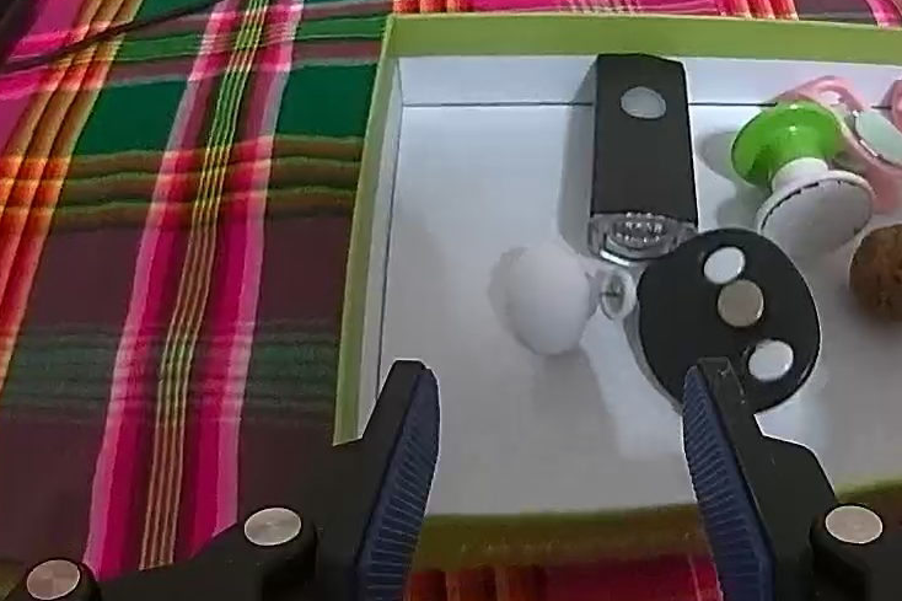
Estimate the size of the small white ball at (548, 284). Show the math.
Real span ≈ 2.7 cm
Opposite edges: (548, 242), (548, 355)
Span in the image = 355 − 242 = 113 px
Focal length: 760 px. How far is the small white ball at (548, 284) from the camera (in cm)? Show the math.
Distance from the camera = focal length × real span / span in the image = 760 × 2.7 / 113 = 18.2 cm
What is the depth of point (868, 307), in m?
0.184
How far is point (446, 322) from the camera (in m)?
0.183
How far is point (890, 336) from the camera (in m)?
0.187
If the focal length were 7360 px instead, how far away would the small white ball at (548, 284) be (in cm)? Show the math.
Distance from the camera = focal length × real span / span in the image = 7360 × 2.7 / 113 = 175.9 cm
